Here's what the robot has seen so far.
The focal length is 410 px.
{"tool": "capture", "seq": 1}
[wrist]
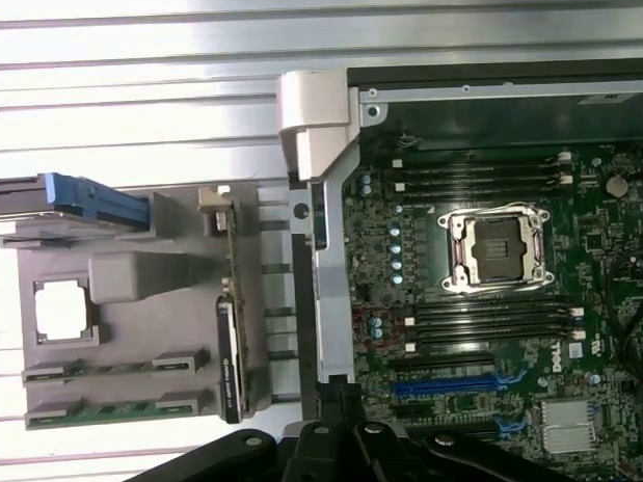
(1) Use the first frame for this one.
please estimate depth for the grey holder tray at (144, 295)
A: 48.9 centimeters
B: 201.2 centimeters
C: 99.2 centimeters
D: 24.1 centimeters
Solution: D
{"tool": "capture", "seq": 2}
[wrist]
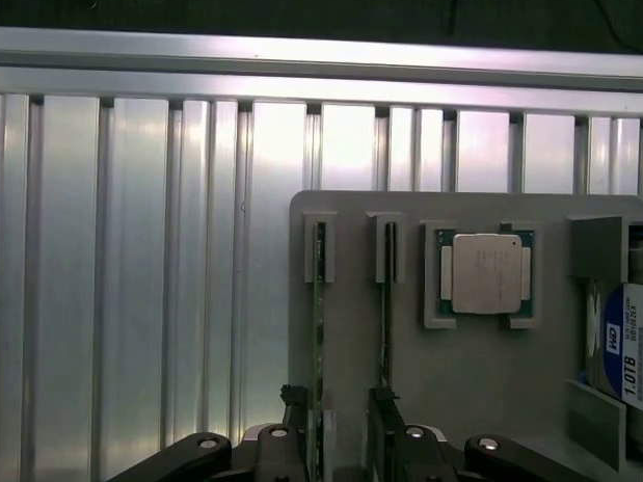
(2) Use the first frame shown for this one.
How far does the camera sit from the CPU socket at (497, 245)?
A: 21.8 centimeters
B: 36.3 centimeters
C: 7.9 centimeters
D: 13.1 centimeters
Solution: B
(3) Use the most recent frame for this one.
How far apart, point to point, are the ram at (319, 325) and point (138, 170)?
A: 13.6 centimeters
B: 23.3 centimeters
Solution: A
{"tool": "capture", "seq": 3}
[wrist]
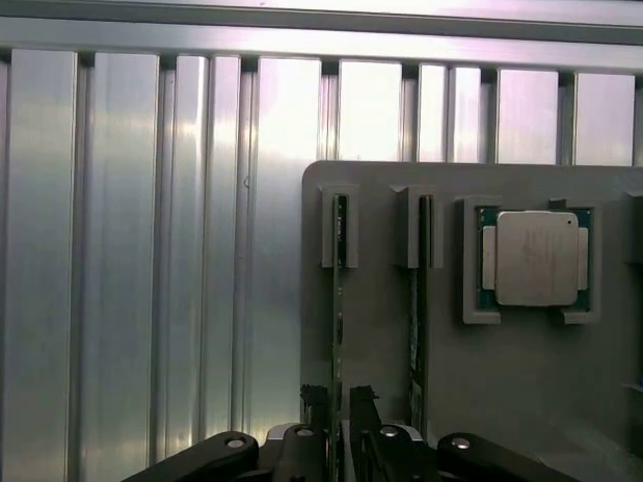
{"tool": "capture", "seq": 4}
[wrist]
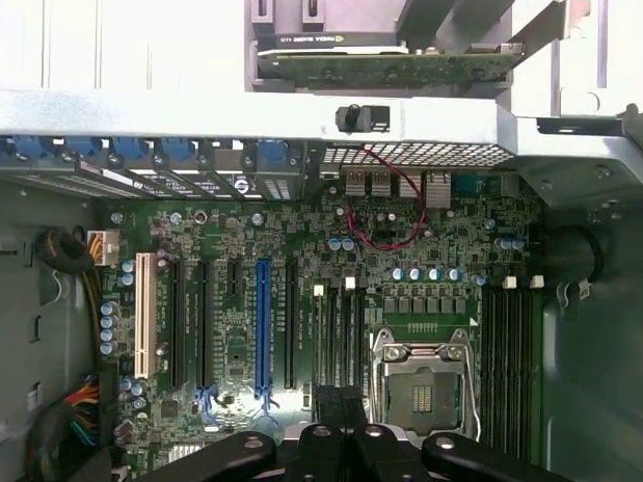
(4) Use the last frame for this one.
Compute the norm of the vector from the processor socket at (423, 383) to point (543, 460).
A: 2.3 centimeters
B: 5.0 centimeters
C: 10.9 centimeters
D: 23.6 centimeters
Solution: C
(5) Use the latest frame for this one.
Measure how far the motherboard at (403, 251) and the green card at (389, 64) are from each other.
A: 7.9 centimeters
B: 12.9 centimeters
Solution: B
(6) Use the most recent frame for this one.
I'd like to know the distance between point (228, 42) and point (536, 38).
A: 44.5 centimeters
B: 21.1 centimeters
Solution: B
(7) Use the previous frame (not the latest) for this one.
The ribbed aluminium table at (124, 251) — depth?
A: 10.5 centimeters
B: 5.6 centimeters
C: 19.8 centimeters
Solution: C
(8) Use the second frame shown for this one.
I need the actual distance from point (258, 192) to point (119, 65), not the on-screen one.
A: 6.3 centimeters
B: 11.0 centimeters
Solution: B
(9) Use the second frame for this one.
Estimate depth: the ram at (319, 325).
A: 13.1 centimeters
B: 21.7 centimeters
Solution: B
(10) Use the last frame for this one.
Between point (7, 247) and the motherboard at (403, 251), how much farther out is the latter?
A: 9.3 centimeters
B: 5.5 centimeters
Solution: A
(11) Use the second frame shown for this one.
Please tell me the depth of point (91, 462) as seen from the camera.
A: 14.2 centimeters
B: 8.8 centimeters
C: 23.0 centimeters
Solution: C
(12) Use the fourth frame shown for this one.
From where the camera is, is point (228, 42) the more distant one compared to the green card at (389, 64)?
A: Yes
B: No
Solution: A
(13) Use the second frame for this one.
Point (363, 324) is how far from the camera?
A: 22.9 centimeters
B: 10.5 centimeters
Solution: A
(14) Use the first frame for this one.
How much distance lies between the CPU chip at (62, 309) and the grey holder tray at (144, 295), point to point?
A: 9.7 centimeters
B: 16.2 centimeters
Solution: B
